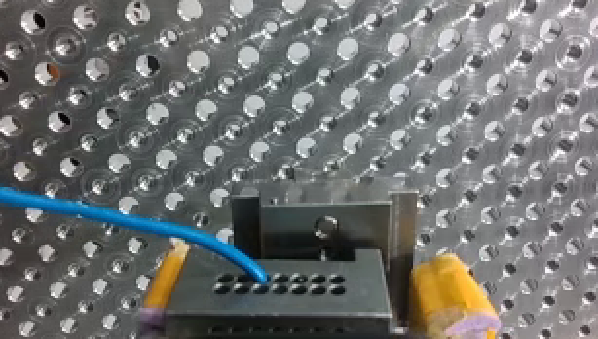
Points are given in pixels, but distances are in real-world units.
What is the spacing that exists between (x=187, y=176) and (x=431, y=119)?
104 millimetres

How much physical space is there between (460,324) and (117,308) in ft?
0.654

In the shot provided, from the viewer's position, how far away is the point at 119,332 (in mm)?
276

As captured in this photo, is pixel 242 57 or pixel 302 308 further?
pixel 242 57

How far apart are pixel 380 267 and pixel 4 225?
201mm

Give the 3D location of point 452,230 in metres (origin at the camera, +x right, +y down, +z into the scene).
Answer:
(0.069, 0.027, 0.261)

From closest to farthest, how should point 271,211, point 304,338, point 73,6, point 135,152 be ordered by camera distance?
point 304,338
point 271,211
point 73,6
point 135,152

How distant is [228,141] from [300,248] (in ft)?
0.413

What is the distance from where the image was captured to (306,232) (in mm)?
122

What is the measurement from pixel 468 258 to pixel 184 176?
0.133m

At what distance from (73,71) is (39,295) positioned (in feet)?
0.351

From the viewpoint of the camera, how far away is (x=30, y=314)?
0.894ft

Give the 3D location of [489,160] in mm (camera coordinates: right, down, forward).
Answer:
(81, -4, 249)

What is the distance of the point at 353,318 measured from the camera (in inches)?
3.96

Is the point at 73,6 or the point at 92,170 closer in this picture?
the point at 73,6

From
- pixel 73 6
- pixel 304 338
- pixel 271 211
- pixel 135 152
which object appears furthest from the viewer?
pixel 135 152

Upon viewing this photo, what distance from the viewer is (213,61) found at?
0.230 meters

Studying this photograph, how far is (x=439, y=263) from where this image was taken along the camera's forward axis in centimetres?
13.1

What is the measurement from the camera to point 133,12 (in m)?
0.223

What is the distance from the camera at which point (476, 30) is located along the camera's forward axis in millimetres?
229

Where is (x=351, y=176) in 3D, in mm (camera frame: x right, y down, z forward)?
(23, 3, 251)

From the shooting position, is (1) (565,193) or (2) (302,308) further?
(1) (565,193)

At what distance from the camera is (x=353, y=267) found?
11.5 centimetres
